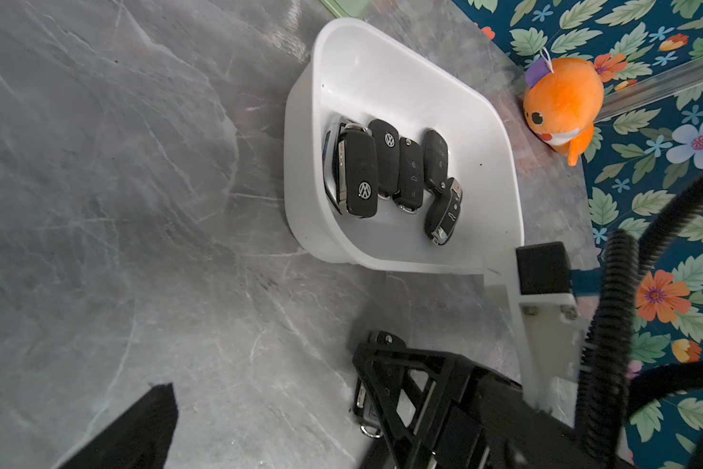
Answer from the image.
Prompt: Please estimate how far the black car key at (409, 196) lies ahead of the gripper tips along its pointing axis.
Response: Roughly 20.6 centimeters

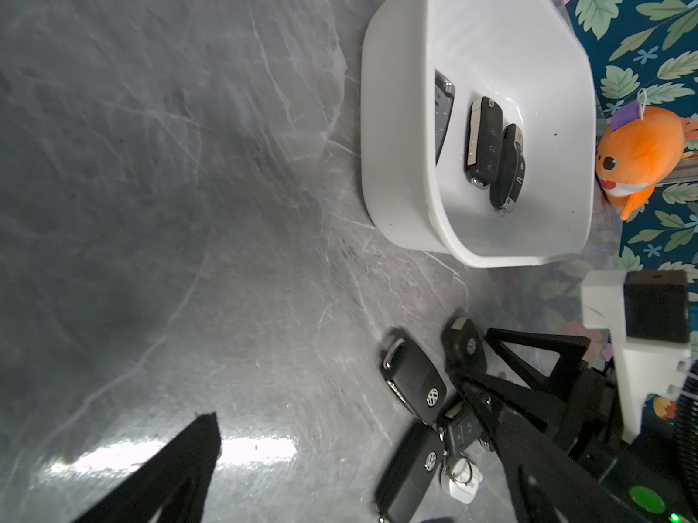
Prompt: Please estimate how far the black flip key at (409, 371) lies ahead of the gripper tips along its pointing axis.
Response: Roughly 8.3 centimeters

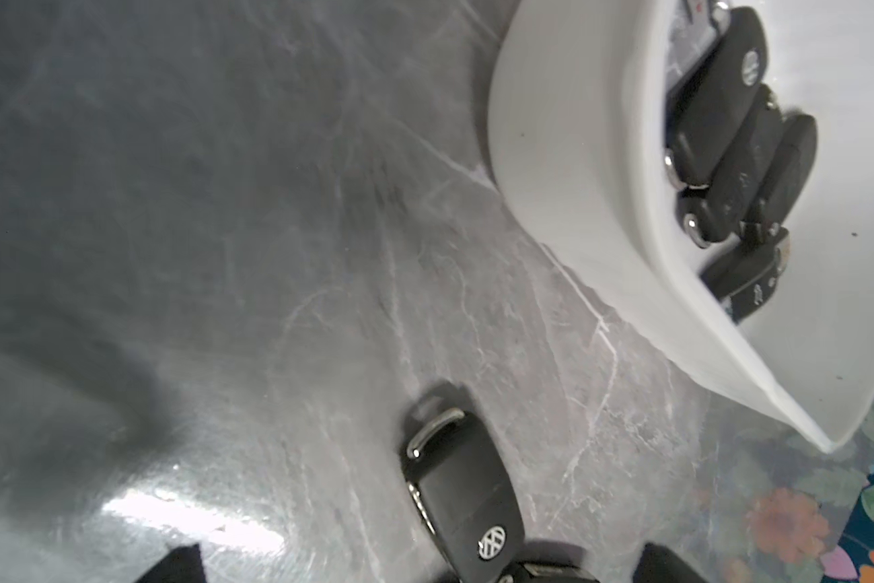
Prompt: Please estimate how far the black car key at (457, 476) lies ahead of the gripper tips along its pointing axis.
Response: Roughly 4.9 centimeters

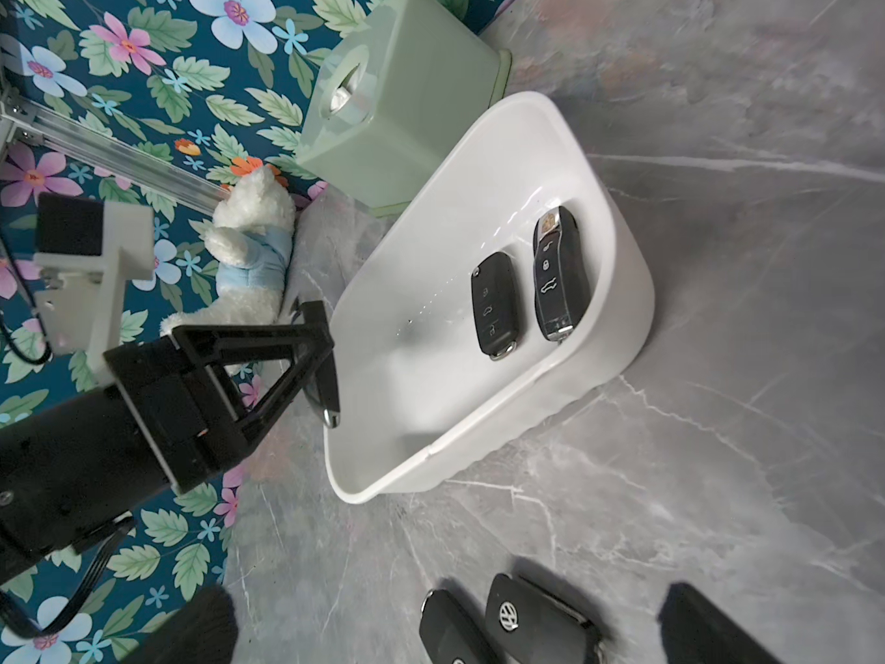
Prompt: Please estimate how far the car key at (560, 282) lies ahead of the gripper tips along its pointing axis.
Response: Roughly 17.3 centimeters

